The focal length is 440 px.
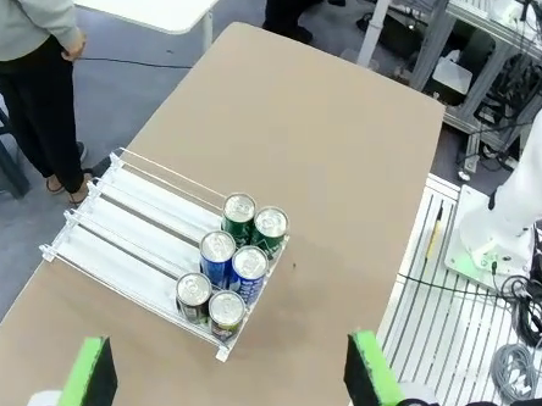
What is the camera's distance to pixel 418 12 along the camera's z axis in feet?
8.762

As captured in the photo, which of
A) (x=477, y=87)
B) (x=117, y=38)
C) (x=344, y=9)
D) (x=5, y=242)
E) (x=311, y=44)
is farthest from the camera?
(x=344, y=9)

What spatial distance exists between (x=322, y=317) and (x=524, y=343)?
0.557 m

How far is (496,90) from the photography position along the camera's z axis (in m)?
2.013

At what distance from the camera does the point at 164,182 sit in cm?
83.3

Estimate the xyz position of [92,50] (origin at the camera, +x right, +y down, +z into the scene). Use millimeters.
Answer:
(-988, -863, 2221)

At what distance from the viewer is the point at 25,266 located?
159.3cm

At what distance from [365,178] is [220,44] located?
1.628 ft

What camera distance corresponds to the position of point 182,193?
0.827 m

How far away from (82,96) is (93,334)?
1718 millimetres

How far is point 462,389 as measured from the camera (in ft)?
2.738

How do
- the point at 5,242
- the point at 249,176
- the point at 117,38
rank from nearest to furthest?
the point at 249,176
the point at 5,242
the point at 117,38

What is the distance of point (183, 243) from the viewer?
2.539 ft

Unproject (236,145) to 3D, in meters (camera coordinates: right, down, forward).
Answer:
(-0.071, -0.118, 0.899)

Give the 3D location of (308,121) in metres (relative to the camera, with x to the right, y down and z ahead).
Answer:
(0.083, -0.179, 0.955)

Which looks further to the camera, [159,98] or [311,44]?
[311,44]

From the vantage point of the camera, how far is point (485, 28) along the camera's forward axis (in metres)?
1.589

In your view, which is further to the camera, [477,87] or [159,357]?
[477,87]

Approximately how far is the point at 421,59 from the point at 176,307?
1.801 metres

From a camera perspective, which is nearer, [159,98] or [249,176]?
[249,176]

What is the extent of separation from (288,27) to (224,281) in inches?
74.00

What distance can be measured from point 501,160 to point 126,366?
2149mm

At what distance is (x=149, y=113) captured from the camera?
6.780 ft
